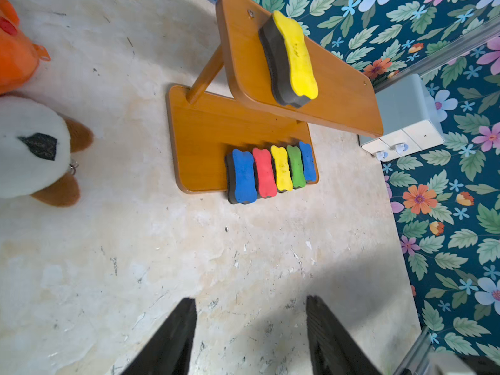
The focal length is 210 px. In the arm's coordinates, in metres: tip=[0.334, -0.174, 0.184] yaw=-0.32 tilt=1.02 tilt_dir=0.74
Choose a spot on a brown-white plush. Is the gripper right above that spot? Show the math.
Brown-white plush: at (18, 141)
Spot straight below the gripper: (152, 288)
Error right in the image ~ -0.120 m
Error up in the image ~ 0.100 m
Image right, in the arm's axes = (cos(yaw), sin(yaw)) = (cos(-0.32), sin(-0.32)) = (0.949, -0.315)
Image up, in the arm's axes = (-sin(yaw), cos(yaw)) = (0.315, 0.949)
Move = error right * image right + error up * image up = -0.120 * (0.949, -0.315) + 0.100 * (0.315, 0.949) = (-0.082, 0.133) m
Target = tip + move = (0.334, -0.174) + (-0.082, 0.133) = (0.252, -0.041) m
Length of the move = sqrt((-0.082)**2 + 0.133**2) = 0.156 m
Lined up (within 0.02 m)? 0.156 >= 0.02, so no
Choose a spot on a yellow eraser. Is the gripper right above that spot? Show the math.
Yellow eraser: at (278, 151)
Spot straight below the gripper: (152, 288)
Error right in the image ~ 0.154 m
Error up in the image ~ 0.189 m
Image right, in the arm's axes = (cos(yaw), sin(yaw)) = (cos(-0.32), sin(-0.32)) = (0.949, -0.315)
Image up, in the arm's axes = (-sin(yaw), cos(yaw)) = (0.315, 0.949)
Move = error right * image right + error up * image up = 0.154 * (0.949, -0.315) + 0.189 * (0.315, 0.949) = (0.206, 0.131) m
Target = tip + move = (0.334, -0.174) + (0.206, 0.131) = (0.540, -0.043) m
Length of the move = sqrt(0.206**2 + 0.131**2) = 0.244 m
Lined up (within 0.02 m)? 0.244 >= 0.02, so no
